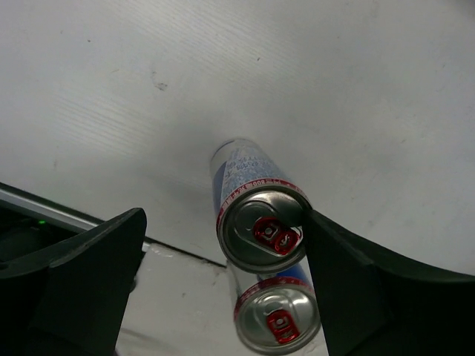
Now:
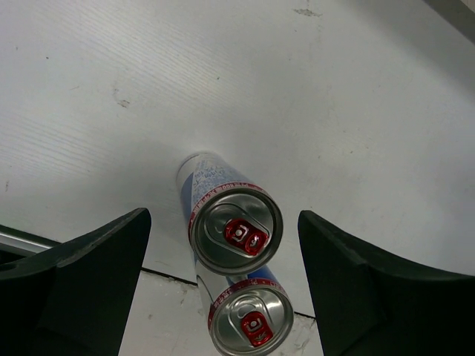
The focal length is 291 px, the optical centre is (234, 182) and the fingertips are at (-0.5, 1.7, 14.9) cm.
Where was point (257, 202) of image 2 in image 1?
[289, 200]
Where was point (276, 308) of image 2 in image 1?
[304, 307]
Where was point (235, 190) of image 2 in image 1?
[266, 187]
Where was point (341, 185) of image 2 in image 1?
[388, 176]
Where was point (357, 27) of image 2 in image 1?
out of view
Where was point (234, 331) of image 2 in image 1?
[259, 327]
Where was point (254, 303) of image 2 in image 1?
[282, 301]
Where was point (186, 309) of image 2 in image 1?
[218, 291]
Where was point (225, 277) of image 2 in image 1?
[253, 273]
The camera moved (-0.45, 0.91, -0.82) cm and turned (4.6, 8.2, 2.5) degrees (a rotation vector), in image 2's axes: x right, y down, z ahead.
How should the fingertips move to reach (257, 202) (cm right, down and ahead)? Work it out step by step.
Match in image 1: (289, 200)
Lens distortion: small
Without the rotation = (289, 200) rotated by (-4.6, -8.2, -2.5) degrees = (248, 222)
Shift in y = 222 - 202 = 20 px
Pixels from centre = 222 - 182 = 40 px
Depth = (focal length * move down - pixels from centre * move ahead) / shift = (291 * 0.91 - 40 * (-0.82)) / 20 = (264.81 - (-32.8)) / 20 = 297.61 / 20 = 14.9 cm
Right of the camera = (x - centre x) * depth / focal length = (257 - 234) * 14.9 / 291 = 1.2 cm
Down from the camera = (y - centre y) * depth / focal length = (202 - 182) * 14.9 / 291 = 1.0 cm
From the fingertips = (right, down, depth) - fingertips = (1.2, 1.0, 14.9) - (-0.5, 1.7, 14.9) = (1.7, -0.7, 0.0) cm
Between the fingers? yes
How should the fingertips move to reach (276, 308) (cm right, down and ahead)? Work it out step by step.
Match in image 1: (304, 307)
Lens distortion: small
Without the rotation = (304, 307) rotated by (-4.6, -8.2, -2.5) degrees = (269, 330)
Shift in y = 330 - 308 = 22 px
Pixels from centre = 330 - 182 = 148 px
Depth = (focal length * move down - pixels from centre * move ahead) / shift = (291 * 0.91 - 148 * (-0.82)) / 22 = (264.81 - (-121.36)) / 22 = 386.17 / 22 = 17.6 cm
Right of the camera = (x - centre x) * depth / focal length = (276 - 234) * 17.6 / 291 = 2.5 cm
Down from the camera = (y - centre y) * depth / focal length = (308 - 182) * 17.6 / 291 = 7.6 cm
From the fingertips = (right, down, depth) - fingertips = (2.5, 7.6, 17.6) - (-0.5, 1.7, 14.9) = (3.0, 5.9, 2.7) cm
Between the fingers? no
